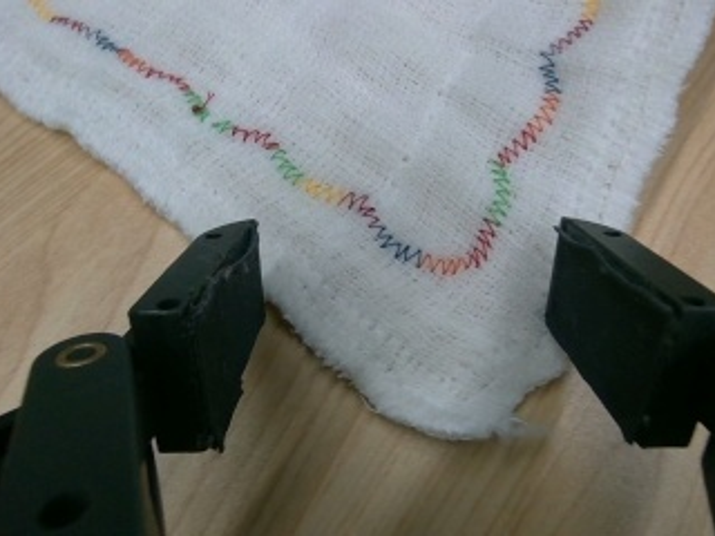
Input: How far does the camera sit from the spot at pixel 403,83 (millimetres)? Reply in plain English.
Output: From the lens, the spot at pixel 403,83 is about 128 mm away.
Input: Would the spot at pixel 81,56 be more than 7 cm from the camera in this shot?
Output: yes
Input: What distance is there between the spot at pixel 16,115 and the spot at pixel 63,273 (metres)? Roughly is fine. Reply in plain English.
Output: In the real scene, the spot at pixel 16,115 and the spot at pixel 63,273 are separated by 0.05 m, point to point.
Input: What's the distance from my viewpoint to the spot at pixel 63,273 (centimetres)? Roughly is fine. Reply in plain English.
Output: The spot at pixel 63,273 appears at a camera distance of 11 cm.
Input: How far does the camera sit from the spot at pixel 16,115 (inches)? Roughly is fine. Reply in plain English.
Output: Seen from the camera, the spot at pixel 16,115 lies at a depth of 5 in.
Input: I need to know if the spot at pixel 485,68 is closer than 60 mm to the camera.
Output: no
